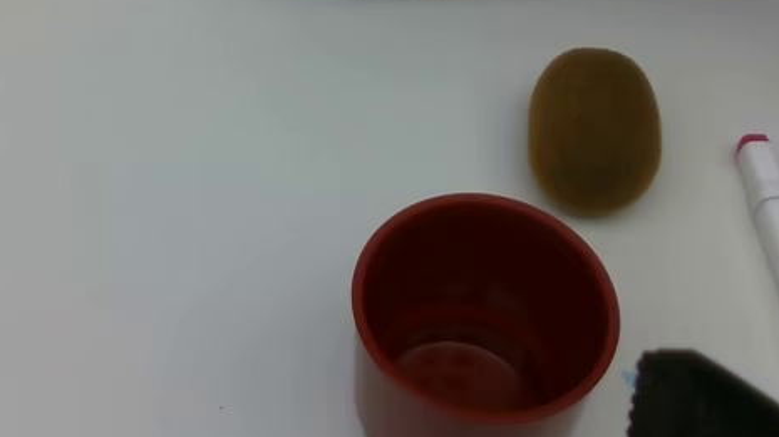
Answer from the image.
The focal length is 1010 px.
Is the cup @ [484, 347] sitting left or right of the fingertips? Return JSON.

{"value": "right"}

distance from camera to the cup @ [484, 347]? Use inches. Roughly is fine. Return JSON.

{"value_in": 16}

